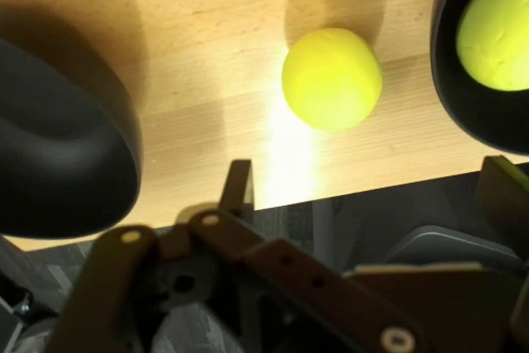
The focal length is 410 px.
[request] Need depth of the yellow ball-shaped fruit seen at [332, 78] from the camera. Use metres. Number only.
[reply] 0.22
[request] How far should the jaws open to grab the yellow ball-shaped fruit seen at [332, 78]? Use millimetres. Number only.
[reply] 57
